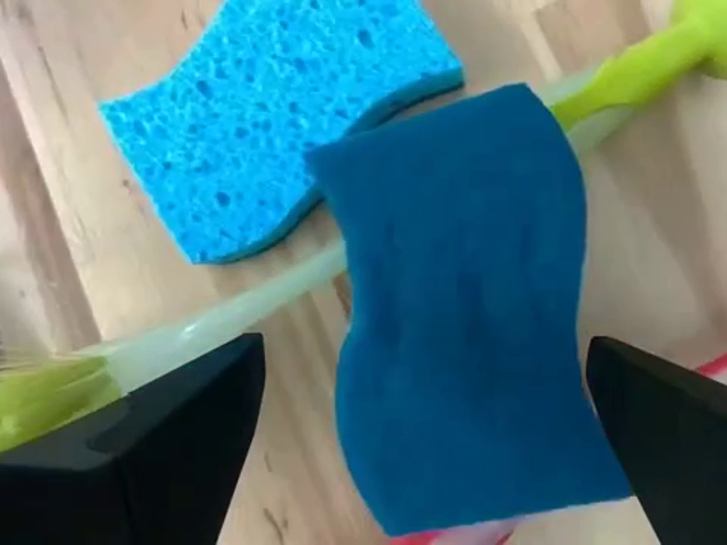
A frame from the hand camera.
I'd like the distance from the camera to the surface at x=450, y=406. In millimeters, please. Seen from the camera, the surface at x=450, y=406 lies at a depth of 117 millimeters.
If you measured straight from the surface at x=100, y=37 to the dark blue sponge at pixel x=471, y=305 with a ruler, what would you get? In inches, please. distance from the surface at x=100, y=37 to the dark blue sponge at pixel x=471, y=305 is roughly 6.6 inches
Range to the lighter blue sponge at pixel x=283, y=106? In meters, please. From the viewpoint of this photo, the lighter blue sponge at pixel x=283, y=106 is 0.151 meters away.
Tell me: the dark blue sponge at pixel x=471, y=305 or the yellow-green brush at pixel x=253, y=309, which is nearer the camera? Between the dark blue sponge at pixel x=471, y=305 and the yellow-green brush at pixel x=253, y=309, the one closer to the camera is the dark blue sponge.
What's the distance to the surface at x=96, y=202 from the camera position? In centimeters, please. The distance from the camera to the surface at x=96, y=202 is 18.2 centimeters.
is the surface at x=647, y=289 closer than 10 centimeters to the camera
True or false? False
